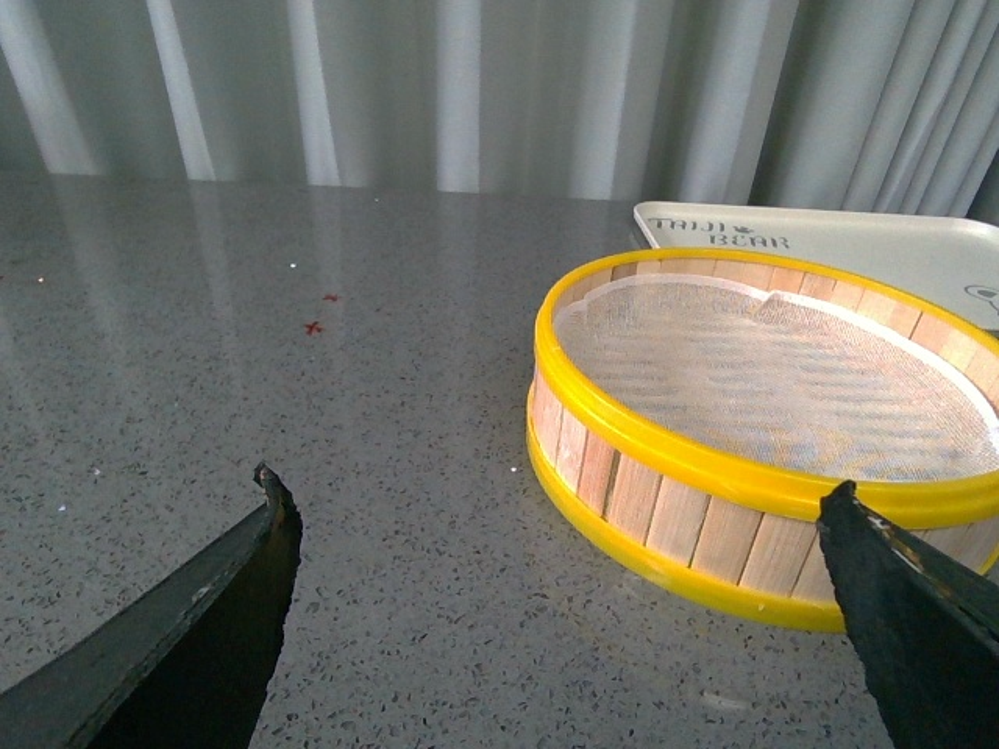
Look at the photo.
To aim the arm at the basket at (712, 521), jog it 6.5 centimeters right and 8.0 centimeters down.
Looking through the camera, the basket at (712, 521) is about 21.6 centimeters away.
